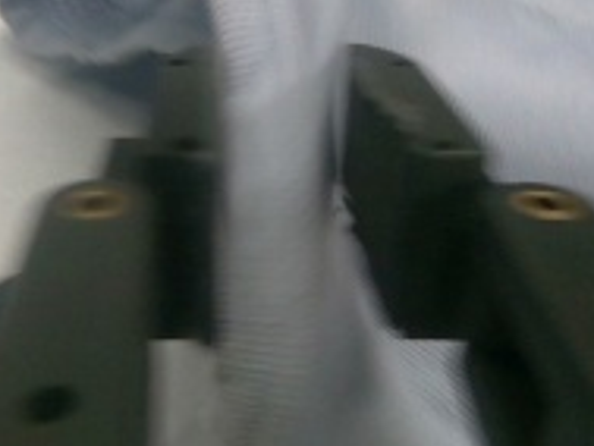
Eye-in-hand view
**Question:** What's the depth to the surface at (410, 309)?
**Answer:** 91 mm

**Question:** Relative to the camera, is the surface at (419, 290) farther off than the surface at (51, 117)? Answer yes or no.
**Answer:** no

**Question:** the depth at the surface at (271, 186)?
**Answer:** 95 mm

